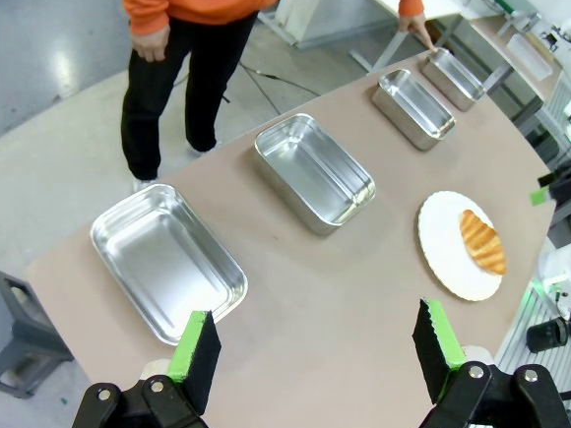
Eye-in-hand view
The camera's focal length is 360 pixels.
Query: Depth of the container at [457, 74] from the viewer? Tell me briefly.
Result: The depth of the container at [457, 74] is 88 cm.
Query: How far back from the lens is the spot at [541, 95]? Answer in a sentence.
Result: The camera is separated from the spot at [541, 95] by 123 cm.
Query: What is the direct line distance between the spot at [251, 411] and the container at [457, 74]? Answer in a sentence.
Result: A string stretched from the spot at [251, 411] to the container at [457, 74] would measure 97 cm.
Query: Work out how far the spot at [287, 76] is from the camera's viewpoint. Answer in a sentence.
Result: The spot at [287, 76] lies at roughly 196 cm from the camera.
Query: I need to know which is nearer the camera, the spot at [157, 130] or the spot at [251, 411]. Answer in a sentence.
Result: Of the two, the spot at [157, 130] and the spot at [251, 411], the one nearest the camera is the spot at [251, 411].
